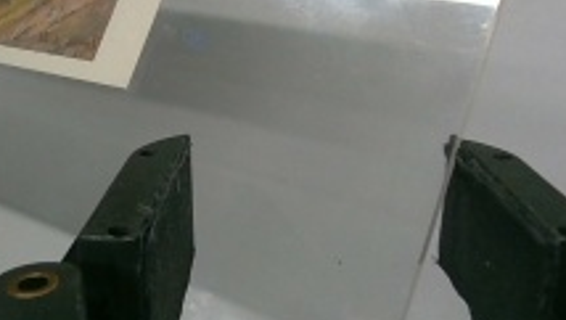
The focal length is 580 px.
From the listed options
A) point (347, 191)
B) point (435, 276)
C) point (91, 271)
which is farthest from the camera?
point (347, 191)

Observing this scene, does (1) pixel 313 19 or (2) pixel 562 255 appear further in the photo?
(1) pixel 313 19

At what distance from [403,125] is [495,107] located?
32 millimetres

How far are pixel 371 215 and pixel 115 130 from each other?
0.361 ft

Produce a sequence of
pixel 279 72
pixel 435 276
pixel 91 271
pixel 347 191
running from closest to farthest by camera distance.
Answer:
1. pixel 91 271
2. pixel 435 276
3. pixel 347 191
4. pixel 279 72

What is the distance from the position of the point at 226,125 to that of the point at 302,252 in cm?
6.4

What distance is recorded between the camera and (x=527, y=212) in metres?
0.08

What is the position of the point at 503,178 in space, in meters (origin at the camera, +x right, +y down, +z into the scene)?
(0.034, 0.003, 0.089)

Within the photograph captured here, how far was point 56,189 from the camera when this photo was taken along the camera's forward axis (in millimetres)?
215

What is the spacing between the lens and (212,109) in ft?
0.74

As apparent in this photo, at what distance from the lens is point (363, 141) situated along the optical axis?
19.9 cm

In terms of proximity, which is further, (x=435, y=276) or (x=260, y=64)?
(x=260, y=64)

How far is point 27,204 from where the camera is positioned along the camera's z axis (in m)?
0.21

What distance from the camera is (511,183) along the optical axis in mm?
87

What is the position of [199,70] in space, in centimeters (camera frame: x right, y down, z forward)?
(-3.5, -3.8, 24.1)

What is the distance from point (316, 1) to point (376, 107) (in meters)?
0.07

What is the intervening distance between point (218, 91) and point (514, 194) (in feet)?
0.53

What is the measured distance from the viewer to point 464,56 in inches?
8.43

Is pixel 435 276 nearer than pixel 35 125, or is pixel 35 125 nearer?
pixel 435 276

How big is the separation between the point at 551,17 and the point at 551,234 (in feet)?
0.56

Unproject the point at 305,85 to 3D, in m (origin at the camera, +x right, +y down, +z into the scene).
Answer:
(0.009, -0.029, 0.222)

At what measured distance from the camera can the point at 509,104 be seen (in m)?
0.20

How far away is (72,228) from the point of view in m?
0.20
